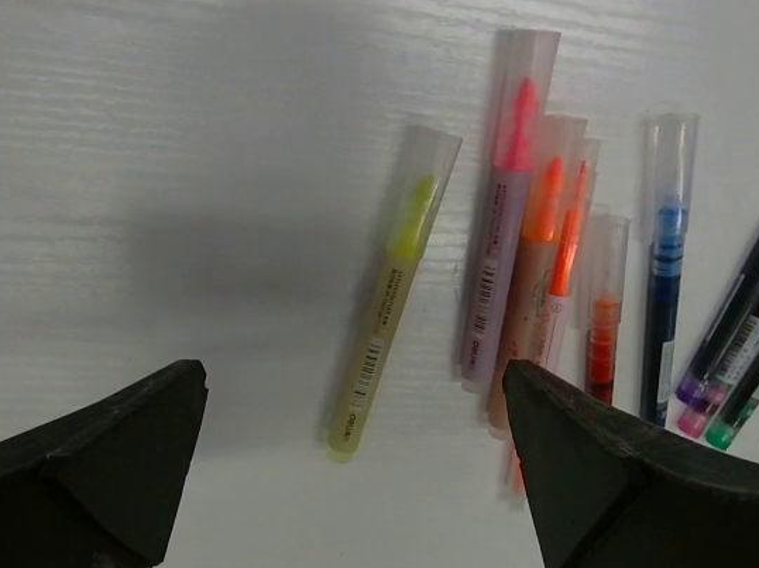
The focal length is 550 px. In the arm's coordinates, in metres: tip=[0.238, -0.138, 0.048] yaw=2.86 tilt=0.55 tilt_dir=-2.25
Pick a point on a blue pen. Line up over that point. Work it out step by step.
Blue pen: pixel (670, 131)
Going straight down, the gripper lands at: (331, 316)
Error right in the image ≈ 0.114 m
Error up in the image ≈ 0.057 m
Image right, in the arm's axes = (cos(yaw), sin(yaw)) = (cos(2.86), sin(2.86)) = (-0.961, 0.278)
Image up, in the arm's axes = (-sin(yaw), cos(yaw)) = (-0.278, -0.961)
Move = error right × image right + error up × image up = 0.114 × (-0.961, 0.278) + 0.057 × (-0.278, -0.961) = (-0.125, -0.023) m
Target = tip + move = (0.238, -0.138) + (-0.125, -0.023) = (0.113, -0.161) m
Length of the move = √((-0.125)² + (-0.023)²) = 0.127 m
Already lined up (within 0.02 m)? 0.127 ≥ 0.02, so no
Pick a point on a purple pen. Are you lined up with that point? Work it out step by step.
Purple pen: pixel (526, 76)
Going straight down, the gripper lands at: (331, 316)
Error right in the image ≈ 0.060 m
Error up in the image ≈ 0.074 m
Image right, in the arm's axes = (cos(yaw), sin(yaw)) = (cos(2.86), sin(2.86)) = (-0.961, 0.278)
Image up, in the arm's axes = (-sin(yaw), cos(yaw)) = (-0.278, -0.961)
Move = error right × image right + error up × image up = 0.060 × (-0.961, 0.278) + 0.074 × (-0.278, -0.961) = (-0.078, -0.054) m
Target = tip + move = (0.238, -0.138) + (-0.078, -0.054) = (0.160, -0.192) m
Length of the move = √((-0.078)² + (-0.054)²) = 0.095 m
Lined up (within 0.02 m)? 0.095 ≥ 0.02, so no
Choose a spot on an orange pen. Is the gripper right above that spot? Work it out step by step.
Orange pen: pixel (560, 138)
Going straight down, the gripper lands at: (331, 316)
Error right in the image ≈ 0.073 m
Error up in the image ≈ 0.056 m
Image right, in the arm's axes = (cos(yaw), sin(yaw)) = (cos(2.86), sin(2.86)) = (-0.961, 0.278)
Image up, in the arm's axes = (-sin(yaw), cos(yaw)) = (-0.278, -0.961)
Move = error right × image right + error up × image up = 0.073 × (-0.961, 0.278) + 0.056 × (-0.278, -0.961) = (-0.086, -0.034) m
Target = tip + move = (0.238, -0.138) + (-0.086, -0.034) = (0.152, -0.172) m
Length of the move = √((-0.086)² + (-0.034)²) = 0.092 m
Lined up (within 0.02 m)? 0.092 ≥ 0.02, so no
